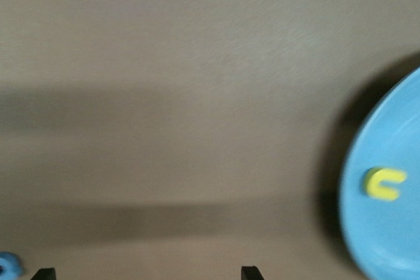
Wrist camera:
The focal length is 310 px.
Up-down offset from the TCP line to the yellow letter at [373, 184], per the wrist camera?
up: 32 millimetres
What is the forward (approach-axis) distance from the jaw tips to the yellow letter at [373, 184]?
71 millimetres
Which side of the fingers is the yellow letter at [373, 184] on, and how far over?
right: 164 millimetres
